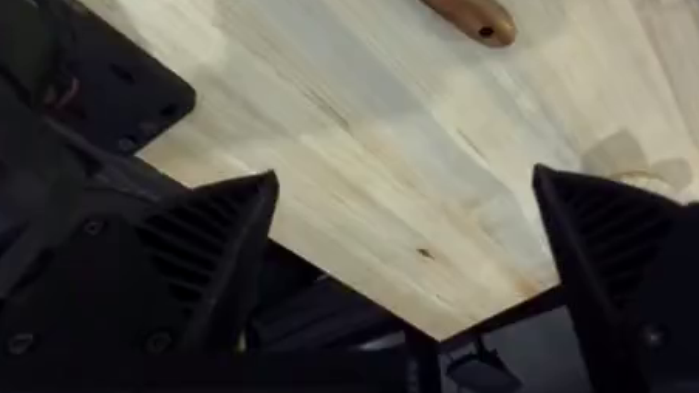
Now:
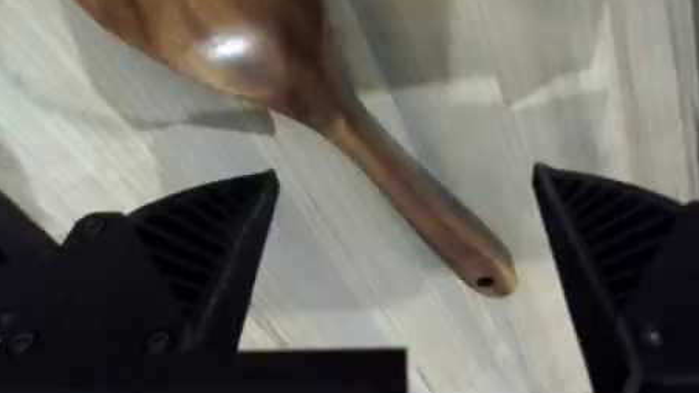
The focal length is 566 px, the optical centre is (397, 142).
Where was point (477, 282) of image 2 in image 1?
[478, 33]
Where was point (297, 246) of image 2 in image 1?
[332, 34]
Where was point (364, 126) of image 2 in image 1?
out of view
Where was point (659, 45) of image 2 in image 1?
out of view
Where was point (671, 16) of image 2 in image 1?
out of view
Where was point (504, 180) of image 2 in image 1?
out of view
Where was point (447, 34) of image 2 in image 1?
out of view
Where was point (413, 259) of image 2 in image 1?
[426, 29]
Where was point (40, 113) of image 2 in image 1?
out of view
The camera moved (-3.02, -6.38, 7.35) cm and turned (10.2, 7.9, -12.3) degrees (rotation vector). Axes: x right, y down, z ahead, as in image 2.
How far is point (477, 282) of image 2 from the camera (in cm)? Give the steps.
Match in image 1: (478, 33)
Lens distortion: small
With the camera's turn undone = (478, 33) rotated by (-10.2, -7.9, 12.3) degrees = (409, 146)
Shift in y = 146 - 282 = -136 px
Pixels from centre = 146 - 142 = 4 px
Depth = (focal length * move down - pixels from centre * move ahead) / shift = (566 * (-6.38) - 4 * 7.35) / (-136) = (-3611.08 - 29.4) / (-136) = -3640.48 / (-136) = 26.8 cm
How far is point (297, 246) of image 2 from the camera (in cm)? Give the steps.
Match in image 1: (332, 34)
Lens distortion: small
With the camera's turn undone = (332, 34) rotated by (-10.2, -7.9, 12.3) degrees = (268, 114)
Shift in y = 114 - 246 = -132 px
Pixels from centre = 114 - 142 = -28 px
Depth = (focal length * move down - pixels from centre * move ahead) / shift = (566 * (-6.38) - (-28) * 7.35) / (-132) = (-3611.08 - (-205.8)) / (-132) = -3405.28 / (-132) = 25.8 cm
